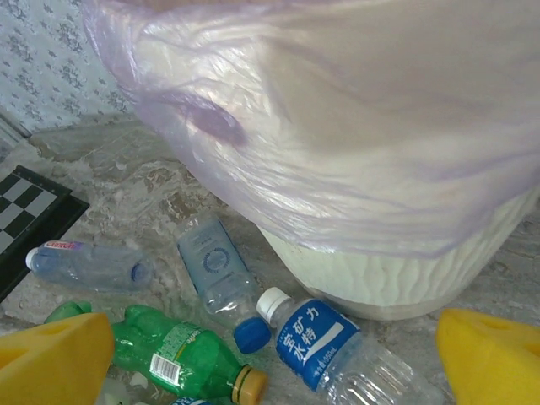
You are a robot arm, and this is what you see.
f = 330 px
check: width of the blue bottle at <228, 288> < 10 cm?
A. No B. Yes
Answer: B.
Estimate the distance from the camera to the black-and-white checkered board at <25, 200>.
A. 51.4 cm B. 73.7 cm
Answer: A.
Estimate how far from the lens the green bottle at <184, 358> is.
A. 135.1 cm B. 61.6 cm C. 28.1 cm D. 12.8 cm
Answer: C.
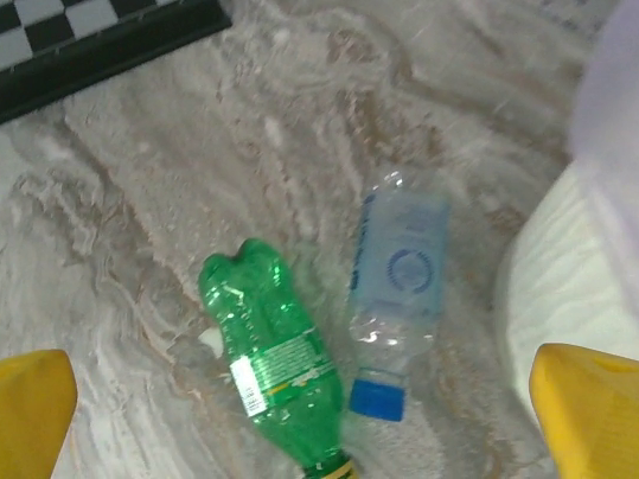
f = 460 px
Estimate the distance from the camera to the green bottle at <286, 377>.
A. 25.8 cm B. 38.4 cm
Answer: A.
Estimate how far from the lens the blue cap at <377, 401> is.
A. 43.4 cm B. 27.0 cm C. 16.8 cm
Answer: B.
